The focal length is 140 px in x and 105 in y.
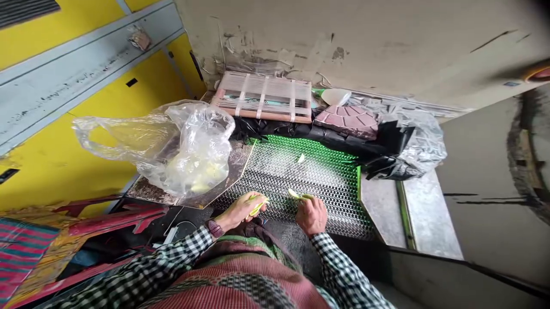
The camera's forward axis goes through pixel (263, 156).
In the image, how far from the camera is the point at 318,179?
1.710 feet

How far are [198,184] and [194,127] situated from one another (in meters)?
0.21

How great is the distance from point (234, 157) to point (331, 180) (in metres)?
0.39

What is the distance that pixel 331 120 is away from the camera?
1.314 feet

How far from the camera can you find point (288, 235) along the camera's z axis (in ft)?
3.73

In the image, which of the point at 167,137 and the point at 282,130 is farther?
the point at 167,137

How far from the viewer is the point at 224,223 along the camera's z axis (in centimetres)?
30.3

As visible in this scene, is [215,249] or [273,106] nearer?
[215,249]

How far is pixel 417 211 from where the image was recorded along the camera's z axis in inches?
17.82

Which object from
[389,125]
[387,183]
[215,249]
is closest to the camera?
[215,249]

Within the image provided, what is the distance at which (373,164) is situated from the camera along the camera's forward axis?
0.47 meters

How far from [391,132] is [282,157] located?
1.098 ft

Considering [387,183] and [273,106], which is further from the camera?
[387,183]

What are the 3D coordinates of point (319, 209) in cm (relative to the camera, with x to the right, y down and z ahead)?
(16.5, 20.5, 39.7)

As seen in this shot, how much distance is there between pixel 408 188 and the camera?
0.49 meters

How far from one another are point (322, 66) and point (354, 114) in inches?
8.70

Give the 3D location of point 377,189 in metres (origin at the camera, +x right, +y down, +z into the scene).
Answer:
(0.415, 0.153, 0.491)

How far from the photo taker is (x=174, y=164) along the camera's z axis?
11.53 inches

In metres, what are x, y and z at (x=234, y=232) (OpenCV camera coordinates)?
(-0.098, 0.338, 0.460)

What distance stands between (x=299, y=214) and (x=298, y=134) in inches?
12.61

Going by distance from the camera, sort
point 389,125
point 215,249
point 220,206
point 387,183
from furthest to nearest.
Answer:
point 387,183 > point 220,206 > point 389,125 > point 215,249

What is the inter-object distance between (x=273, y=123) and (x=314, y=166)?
289mm

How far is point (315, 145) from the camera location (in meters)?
0.58
